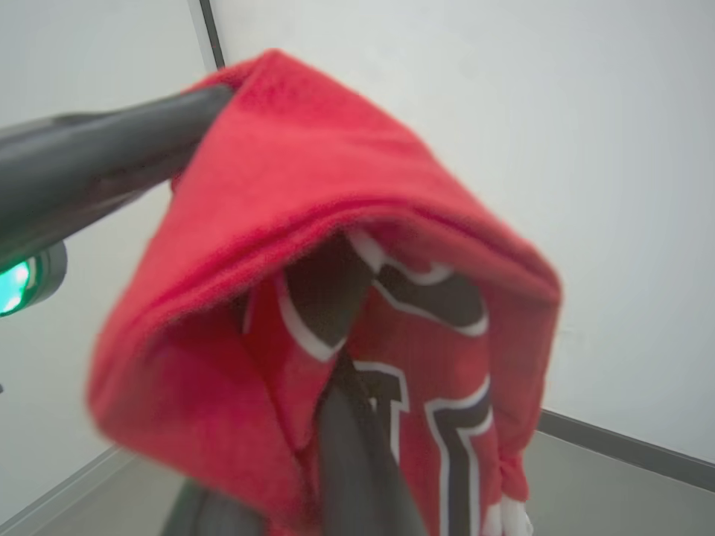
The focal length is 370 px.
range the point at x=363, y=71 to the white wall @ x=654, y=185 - 42.9 cm
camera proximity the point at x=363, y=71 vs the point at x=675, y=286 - the point at x=675, y=286
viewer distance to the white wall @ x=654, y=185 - 44.7 cm
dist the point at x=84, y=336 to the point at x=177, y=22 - 64.7 cm
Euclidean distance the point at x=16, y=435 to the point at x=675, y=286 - 102.4 cm
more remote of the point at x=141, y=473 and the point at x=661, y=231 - the point at x=141, y=473
